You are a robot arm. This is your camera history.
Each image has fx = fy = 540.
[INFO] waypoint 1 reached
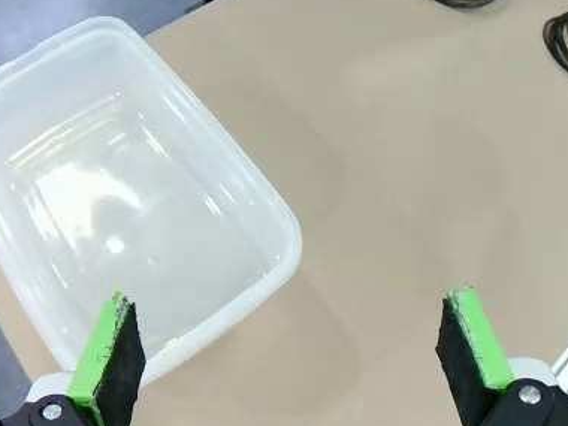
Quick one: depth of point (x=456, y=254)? 532mm
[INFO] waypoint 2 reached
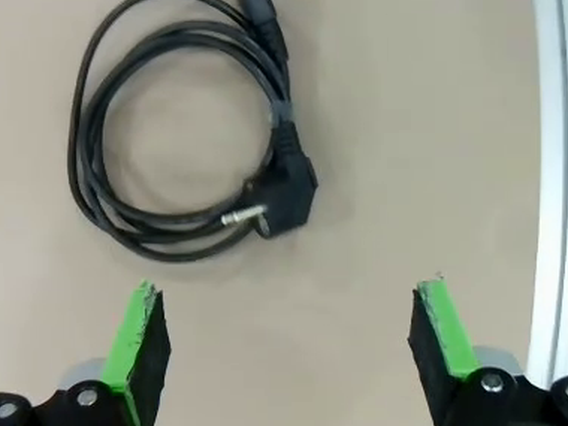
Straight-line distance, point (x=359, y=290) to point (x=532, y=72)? 178mm
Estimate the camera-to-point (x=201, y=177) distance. 343mm
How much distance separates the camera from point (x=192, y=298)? 345mm
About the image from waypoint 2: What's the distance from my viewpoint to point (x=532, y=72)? 315mm
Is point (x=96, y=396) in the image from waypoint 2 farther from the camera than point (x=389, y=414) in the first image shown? no
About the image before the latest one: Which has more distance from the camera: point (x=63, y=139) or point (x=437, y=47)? point (x=437, y=47)
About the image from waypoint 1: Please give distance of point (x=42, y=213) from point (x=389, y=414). 394mm
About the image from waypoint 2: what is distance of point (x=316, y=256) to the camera 334mm
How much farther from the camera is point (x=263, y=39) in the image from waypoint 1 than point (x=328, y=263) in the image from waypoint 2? 315mm
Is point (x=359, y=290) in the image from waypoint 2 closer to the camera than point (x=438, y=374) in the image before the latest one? yes
